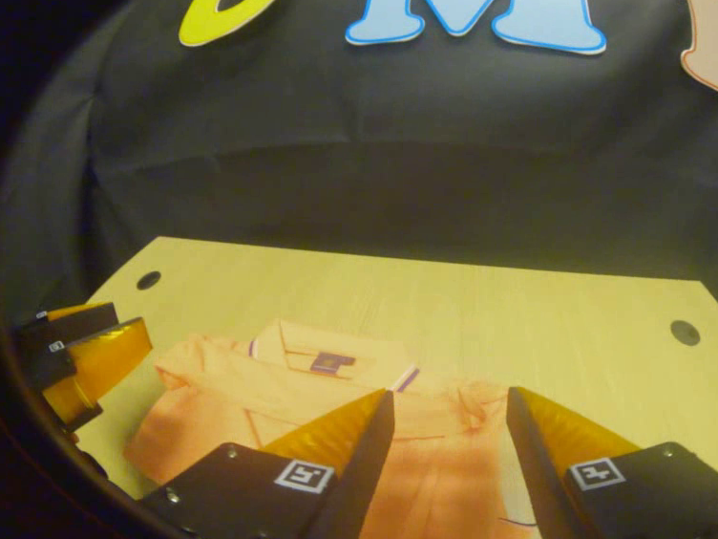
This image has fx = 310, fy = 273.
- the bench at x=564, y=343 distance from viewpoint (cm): 26.7
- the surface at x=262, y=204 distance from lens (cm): 51.2
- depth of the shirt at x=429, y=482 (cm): 17.3
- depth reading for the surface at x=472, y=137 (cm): 34.2
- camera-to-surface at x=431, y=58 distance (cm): 30.1
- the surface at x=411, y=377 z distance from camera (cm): 26.1
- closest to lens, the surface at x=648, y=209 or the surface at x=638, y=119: surface at x=638, y=119
